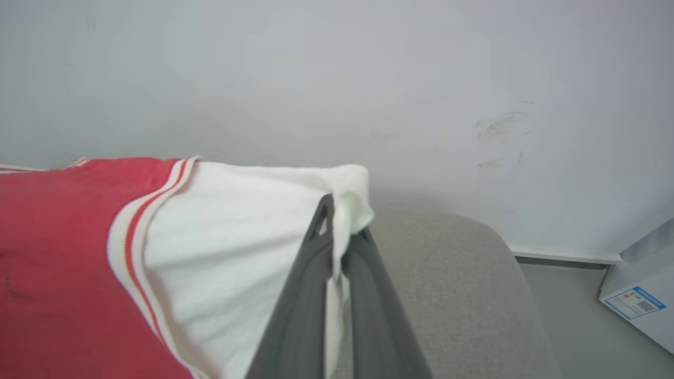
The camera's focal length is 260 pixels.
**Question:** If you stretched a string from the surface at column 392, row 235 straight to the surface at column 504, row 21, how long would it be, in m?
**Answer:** roughly 0.357 m

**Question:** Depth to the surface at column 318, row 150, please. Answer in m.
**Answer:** roughly 0.546 m

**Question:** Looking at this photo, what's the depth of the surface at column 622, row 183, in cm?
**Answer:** roughly 52.7 cm

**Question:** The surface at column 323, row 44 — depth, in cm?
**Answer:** roughly 40.2 cm

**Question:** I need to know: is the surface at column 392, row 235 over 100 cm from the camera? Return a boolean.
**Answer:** false

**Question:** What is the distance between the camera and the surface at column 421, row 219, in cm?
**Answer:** roughly 46.0 cm

